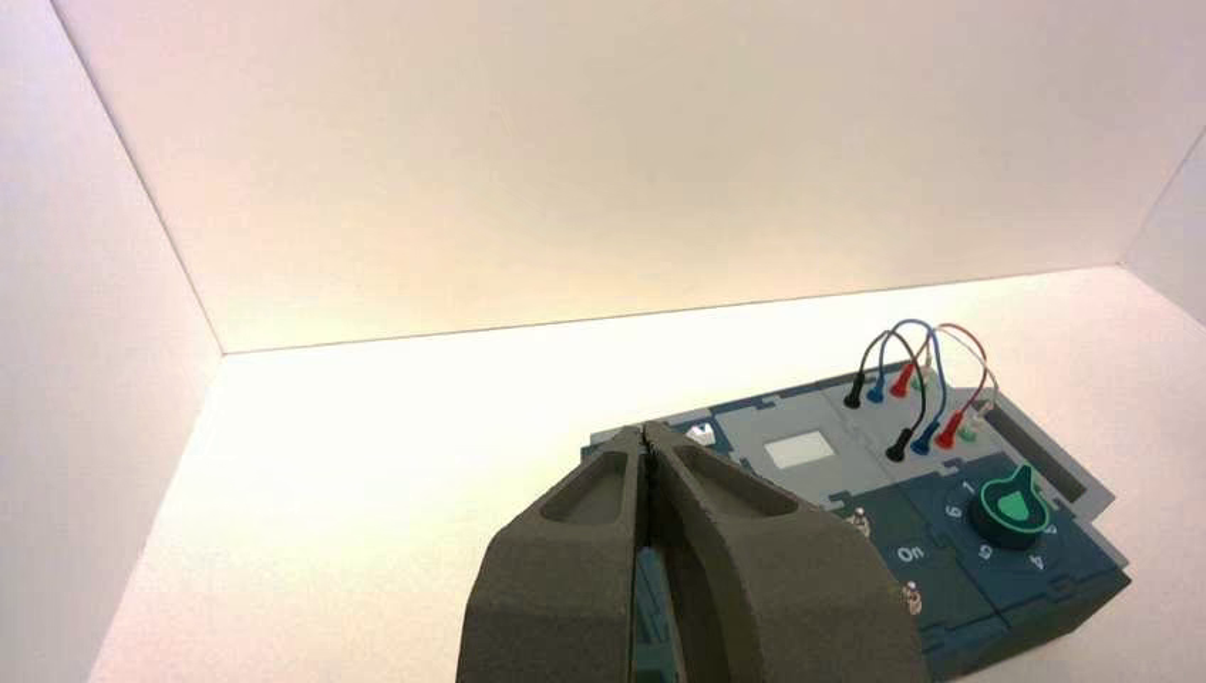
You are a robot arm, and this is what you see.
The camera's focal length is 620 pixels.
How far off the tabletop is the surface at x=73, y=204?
230 mm
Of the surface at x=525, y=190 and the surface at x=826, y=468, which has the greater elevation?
the surface at x=525, y=190
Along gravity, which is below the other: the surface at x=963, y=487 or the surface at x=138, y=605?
the surface at x=138, y=605
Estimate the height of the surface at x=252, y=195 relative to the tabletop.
184 mm
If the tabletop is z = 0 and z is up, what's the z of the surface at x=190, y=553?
0 mm
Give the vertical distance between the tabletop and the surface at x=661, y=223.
119 mm
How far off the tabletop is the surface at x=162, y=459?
23 mm
